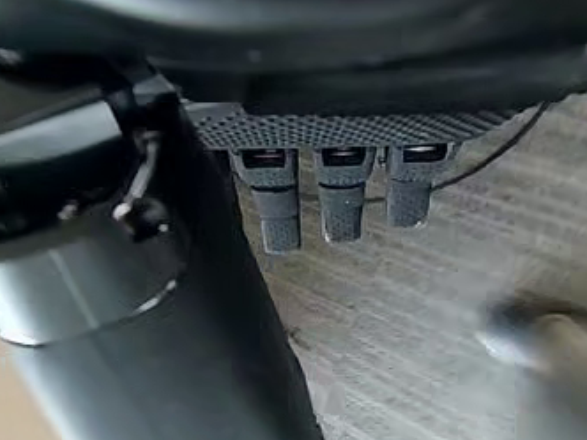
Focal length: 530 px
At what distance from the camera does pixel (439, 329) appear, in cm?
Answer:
approximately 59.5 cm
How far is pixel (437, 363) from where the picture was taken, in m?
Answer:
approximately 0.595 m
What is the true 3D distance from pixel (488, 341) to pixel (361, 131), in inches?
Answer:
approximately 21.0 in
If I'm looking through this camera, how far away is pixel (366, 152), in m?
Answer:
approximately 0.150 m
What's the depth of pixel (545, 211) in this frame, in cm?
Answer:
approximately 54.4 cm
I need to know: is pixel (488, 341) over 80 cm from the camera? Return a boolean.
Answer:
false
